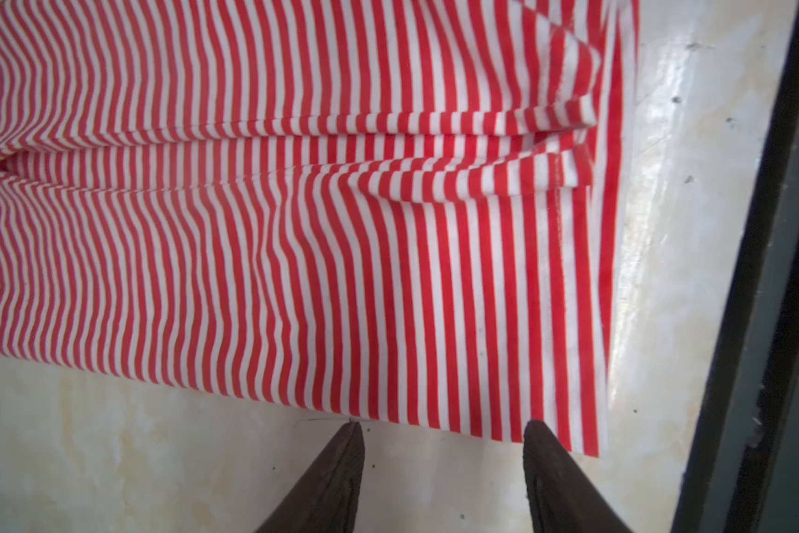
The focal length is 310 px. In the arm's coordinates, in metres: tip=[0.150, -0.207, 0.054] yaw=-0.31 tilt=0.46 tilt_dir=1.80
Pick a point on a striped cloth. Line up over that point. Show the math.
Striped cloth: pixel (306, 197)
Spot straight below the gripper: (461, 379)
Error right in the picture ≈ -0.076 m
Error up in the picture ≈ 0.079 m
Picture right, in the arm's axes = (cos(yaw), sin(yaw)) = (cos(-0.31), sin(-0.31)) = (0.952, -0.305)
Picture up, in the arm's axes = (-sin(yaw), cos(yaw)) = (0.305, 0.952)
Move = error right × picture right + error up × picture up = -0.076 × (0.952, -0.305) + 0.079 × (0.305, 0.952) = (-0.048, 0.098) m
Goal = tip + move = (0.150, -0.207) + (-0.048, 0.098) = (0.102, -0.109) m
Length of the move = √((-0.048)² + 0.098²) = 0.109 m
Lined up to begin with (within 0.02 m)? 0.109 ≥ 0.02, so no
